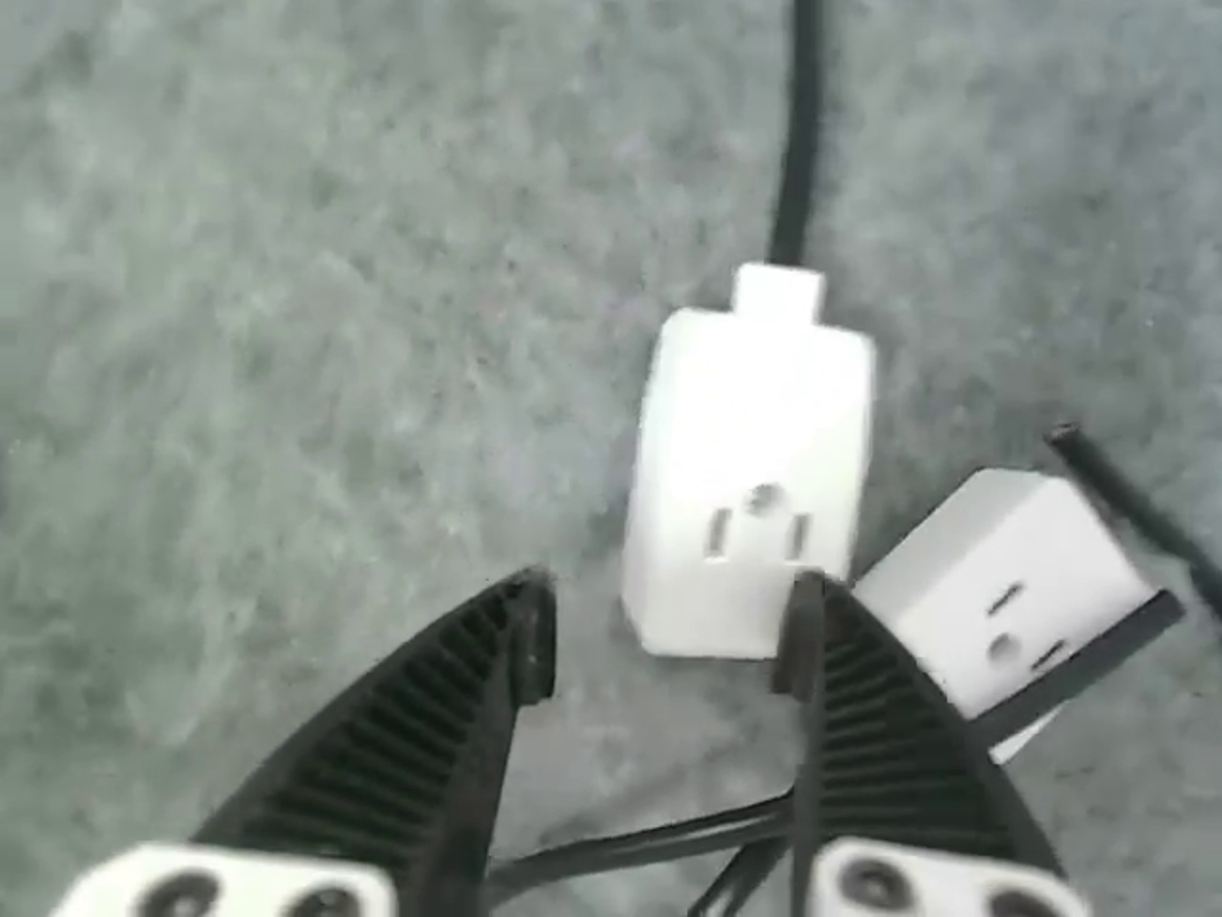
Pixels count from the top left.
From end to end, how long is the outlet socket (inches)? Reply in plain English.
2.3 inches.

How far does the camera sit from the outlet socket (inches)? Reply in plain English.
It's 4.9 inches away.

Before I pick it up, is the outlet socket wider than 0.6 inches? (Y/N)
Y

